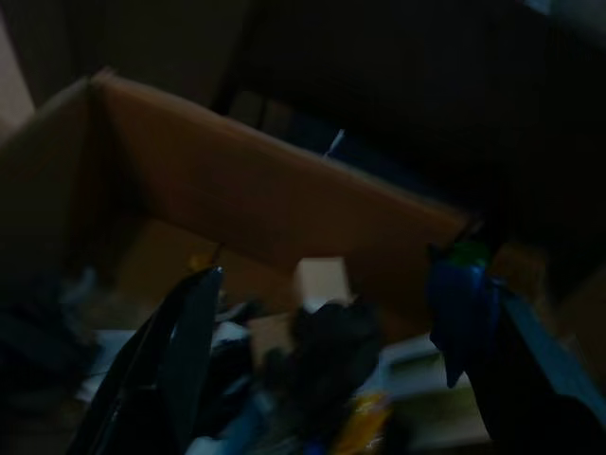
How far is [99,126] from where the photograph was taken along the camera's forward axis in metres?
0.382

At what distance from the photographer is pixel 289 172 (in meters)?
0.370

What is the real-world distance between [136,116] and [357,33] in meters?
0.222

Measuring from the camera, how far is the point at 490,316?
3.23 inches

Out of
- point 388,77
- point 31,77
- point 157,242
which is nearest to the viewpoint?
point 388,77

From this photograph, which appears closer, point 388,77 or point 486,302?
point 486,302

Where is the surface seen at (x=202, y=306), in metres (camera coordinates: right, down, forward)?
(-0.025, 0.020, 0.096)

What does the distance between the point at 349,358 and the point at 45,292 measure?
24.1cm

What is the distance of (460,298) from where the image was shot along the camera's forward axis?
0.089 metres

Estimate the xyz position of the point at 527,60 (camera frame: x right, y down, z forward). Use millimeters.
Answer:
(185, -135, 318)

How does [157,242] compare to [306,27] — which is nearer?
[306,27]

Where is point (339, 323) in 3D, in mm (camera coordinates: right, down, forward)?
(29, 81, 316)

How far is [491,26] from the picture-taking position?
32.0cm

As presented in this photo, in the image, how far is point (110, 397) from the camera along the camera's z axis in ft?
0.213

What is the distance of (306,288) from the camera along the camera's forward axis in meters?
0.412

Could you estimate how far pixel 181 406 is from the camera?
3.03 inches

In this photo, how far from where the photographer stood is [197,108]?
35.7 cm

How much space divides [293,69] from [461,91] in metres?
0.167

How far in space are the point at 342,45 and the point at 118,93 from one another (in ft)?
0.700

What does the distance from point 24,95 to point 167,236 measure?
2.163 feet

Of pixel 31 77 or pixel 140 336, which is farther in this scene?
pixel 31 77

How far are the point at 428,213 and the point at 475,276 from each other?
0.286 meters

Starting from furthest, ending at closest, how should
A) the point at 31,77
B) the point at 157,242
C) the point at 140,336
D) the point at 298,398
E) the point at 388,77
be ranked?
the point at 31,77 → the point at 157,242 → the point at 388,77 → the point at 298,398 → the point at 140,336
